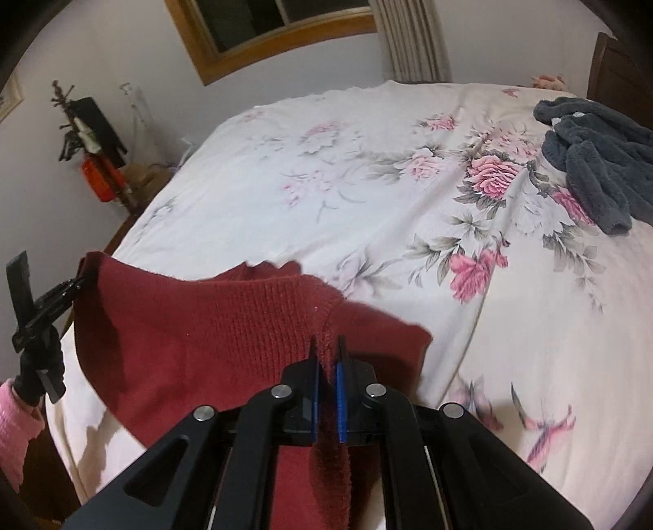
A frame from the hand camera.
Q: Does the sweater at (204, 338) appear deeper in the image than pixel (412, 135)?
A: No
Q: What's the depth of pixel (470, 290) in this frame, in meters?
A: About 0.255 meters.
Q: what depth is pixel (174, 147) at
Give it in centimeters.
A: Somewhere near 201.1 centimeters.
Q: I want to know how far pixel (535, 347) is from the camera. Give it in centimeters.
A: Looks like 19.7 centimeters.
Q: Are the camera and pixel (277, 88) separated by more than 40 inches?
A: Yes
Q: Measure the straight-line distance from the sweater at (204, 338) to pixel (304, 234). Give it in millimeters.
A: 303 millimeters or so.
